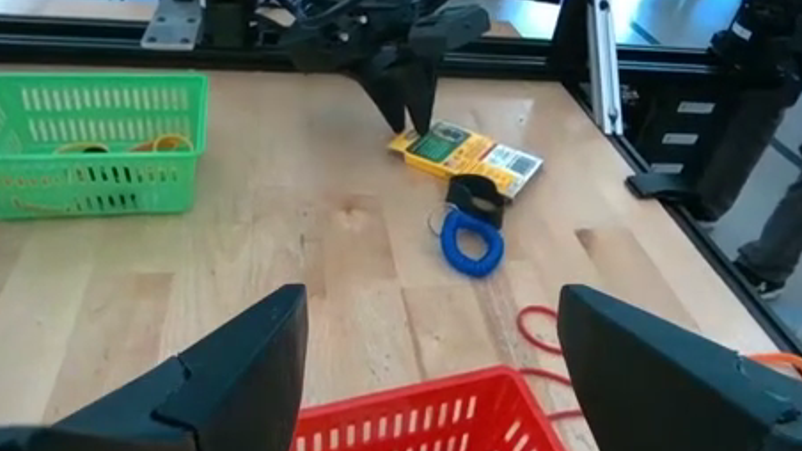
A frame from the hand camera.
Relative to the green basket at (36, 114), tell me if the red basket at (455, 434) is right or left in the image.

right

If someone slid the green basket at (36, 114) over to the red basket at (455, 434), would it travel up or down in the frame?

down

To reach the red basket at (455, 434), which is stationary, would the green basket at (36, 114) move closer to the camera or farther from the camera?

closer

